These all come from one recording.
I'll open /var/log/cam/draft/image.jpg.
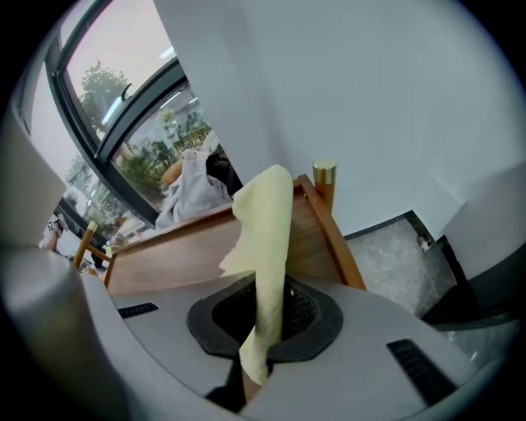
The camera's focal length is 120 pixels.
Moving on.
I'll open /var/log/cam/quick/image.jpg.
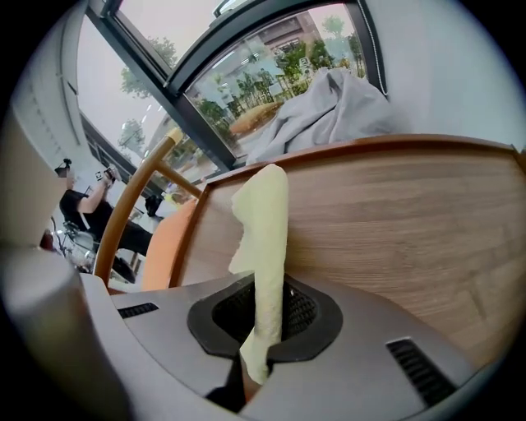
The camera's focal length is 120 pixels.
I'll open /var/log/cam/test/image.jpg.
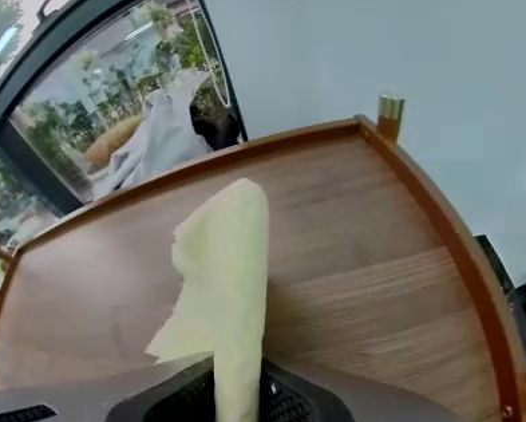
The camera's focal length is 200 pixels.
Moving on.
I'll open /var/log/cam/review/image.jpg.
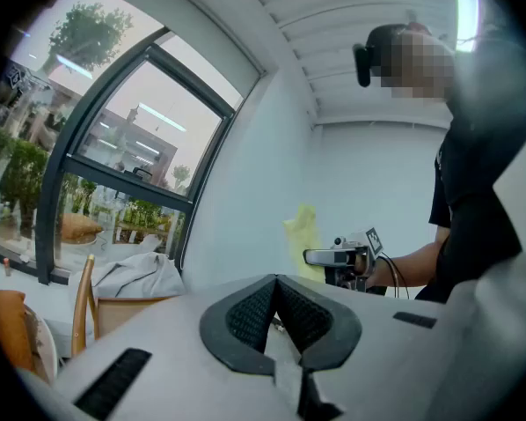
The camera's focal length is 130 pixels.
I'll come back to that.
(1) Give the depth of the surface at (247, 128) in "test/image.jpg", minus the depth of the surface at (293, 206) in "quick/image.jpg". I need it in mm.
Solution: 227 mm
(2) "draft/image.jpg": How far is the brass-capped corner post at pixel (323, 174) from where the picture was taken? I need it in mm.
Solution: ~113 mm
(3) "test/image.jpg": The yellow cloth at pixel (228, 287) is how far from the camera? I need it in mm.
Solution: ~79 mm
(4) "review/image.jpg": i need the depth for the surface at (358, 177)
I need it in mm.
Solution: ~1240 mm
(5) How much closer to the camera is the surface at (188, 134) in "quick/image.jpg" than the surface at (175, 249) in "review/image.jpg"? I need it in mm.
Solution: 318 mm
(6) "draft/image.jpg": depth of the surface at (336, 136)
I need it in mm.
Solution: ~270 mm
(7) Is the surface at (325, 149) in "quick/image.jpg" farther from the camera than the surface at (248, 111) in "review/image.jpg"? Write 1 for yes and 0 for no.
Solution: 0
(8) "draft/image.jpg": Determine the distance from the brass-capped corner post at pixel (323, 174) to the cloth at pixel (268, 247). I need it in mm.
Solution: ~86 mm
